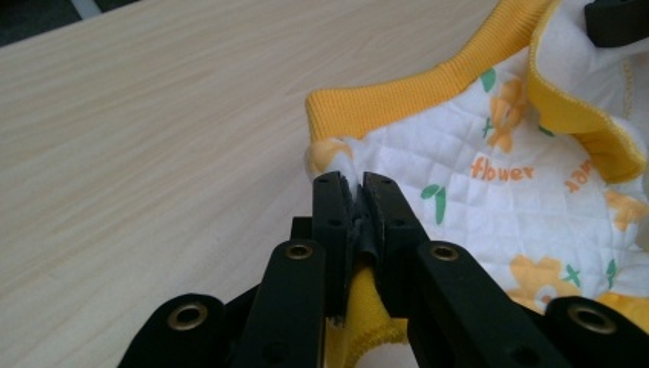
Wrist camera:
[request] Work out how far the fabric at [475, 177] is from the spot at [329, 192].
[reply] 6.8 cm.
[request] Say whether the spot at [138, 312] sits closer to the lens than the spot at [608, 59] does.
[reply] No.
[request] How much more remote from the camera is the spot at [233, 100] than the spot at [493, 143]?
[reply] 12.9 cm.
